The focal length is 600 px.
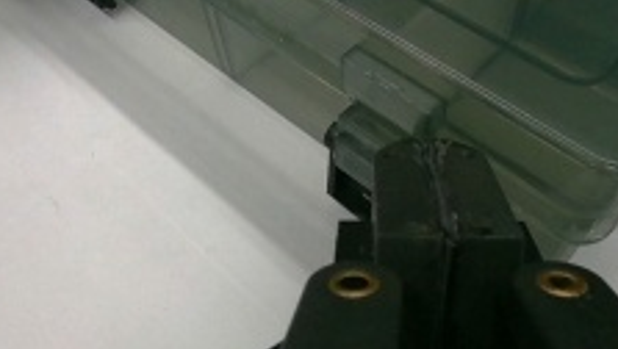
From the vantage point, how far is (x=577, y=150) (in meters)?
0.088

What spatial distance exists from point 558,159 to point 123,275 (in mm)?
96

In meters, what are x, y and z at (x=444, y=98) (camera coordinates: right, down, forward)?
(0.020, -0.011, 0.087)

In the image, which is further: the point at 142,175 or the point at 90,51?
the point at 90,51

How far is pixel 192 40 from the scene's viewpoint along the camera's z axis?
0.551 feet

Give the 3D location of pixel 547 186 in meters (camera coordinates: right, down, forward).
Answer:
(0.035, 0.002, 0.086)

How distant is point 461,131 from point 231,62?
0.084 m

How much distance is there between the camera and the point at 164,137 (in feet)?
0.521

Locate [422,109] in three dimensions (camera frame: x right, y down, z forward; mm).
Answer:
(17, -10, 89)

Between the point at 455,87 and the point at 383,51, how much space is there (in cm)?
1.2

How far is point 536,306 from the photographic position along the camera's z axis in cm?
6.1

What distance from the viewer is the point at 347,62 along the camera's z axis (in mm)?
93

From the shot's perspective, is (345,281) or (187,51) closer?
(345,281)

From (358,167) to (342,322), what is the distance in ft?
0.149

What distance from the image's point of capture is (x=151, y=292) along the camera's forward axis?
136 millimetres

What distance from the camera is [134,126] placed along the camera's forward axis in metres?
0.162

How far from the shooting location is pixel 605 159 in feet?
0.285

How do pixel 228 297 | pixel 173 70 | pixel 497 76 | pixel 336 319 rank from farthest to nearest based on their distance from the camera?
pixel 173 70
pixel 228 297
pixel 497 76
pixel 336 319

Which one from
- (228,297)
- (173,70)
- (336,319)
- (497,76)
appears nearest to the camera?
(336,319)

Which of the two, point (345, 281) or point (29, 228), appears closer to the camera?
point (345, 281)

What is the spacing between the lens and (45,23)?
0.610 feet

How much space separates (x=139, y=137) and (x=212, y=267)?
4.3cm
